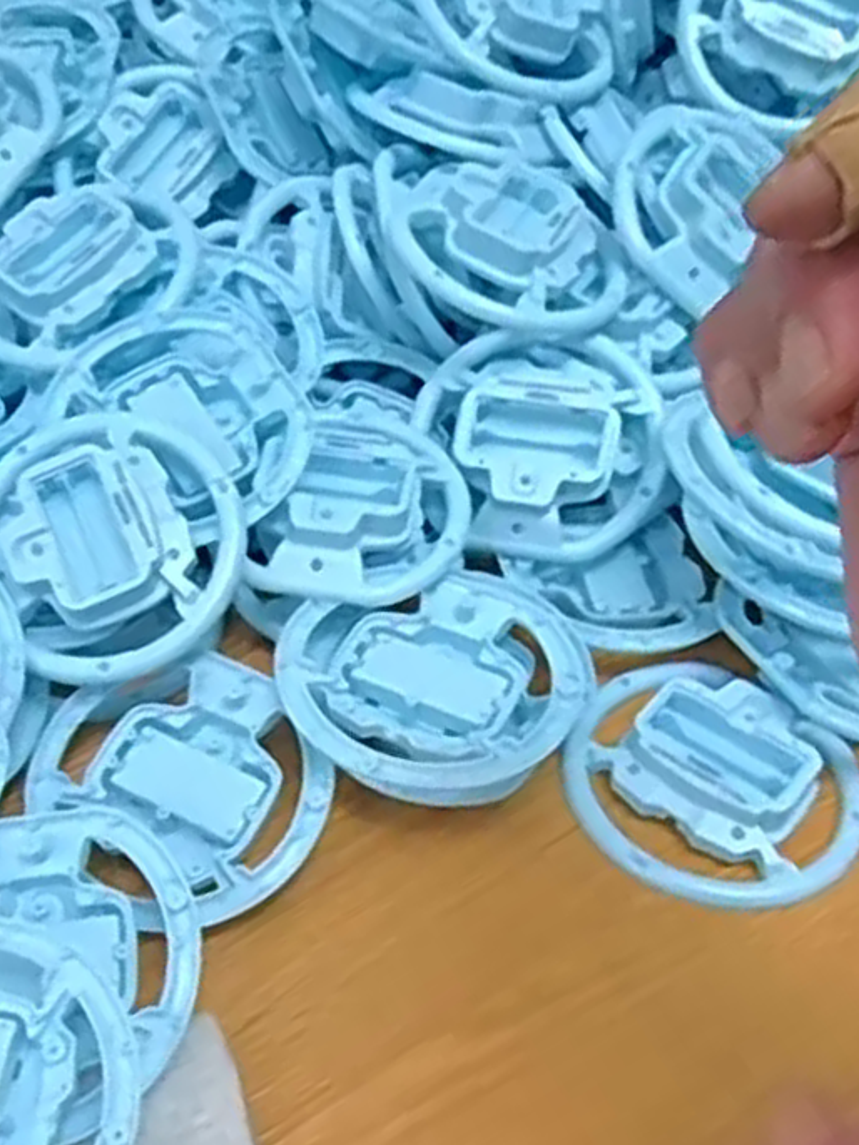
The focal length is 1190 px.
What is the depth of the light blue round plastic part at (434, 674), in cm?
42.7
